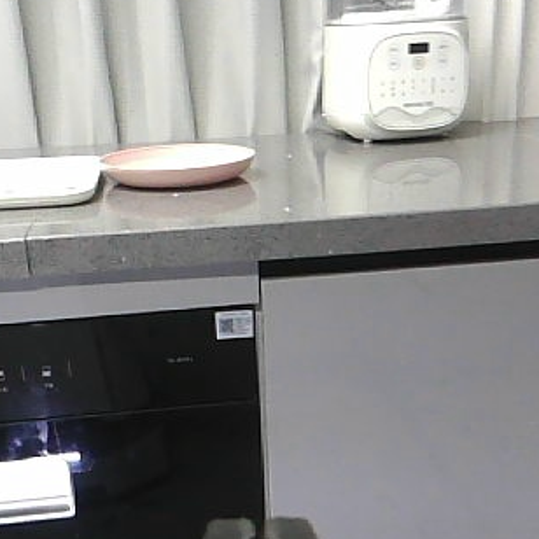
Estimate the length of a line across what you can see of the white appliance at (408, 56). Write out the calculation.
True span: about 21.7 cm
Endpoints: (324, 56), (468, 56)
Apparent span = 468 - 324 = 144 px
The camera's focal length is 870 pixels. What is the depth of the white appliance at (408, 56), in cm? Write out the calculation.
Distance = focal length * true span / apparent span = 870 * 21.7 / 144 = 131.1 cm
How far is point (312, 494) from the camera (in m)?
1.017
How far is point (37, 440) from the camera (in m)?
0.953
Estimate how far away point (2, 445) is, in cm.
95.4
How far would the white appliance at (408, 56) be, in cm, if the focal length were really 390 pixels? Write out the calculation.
Distance = focal length * true span / apparent span = 390 * 21.7 / 144 = 58.8 cm
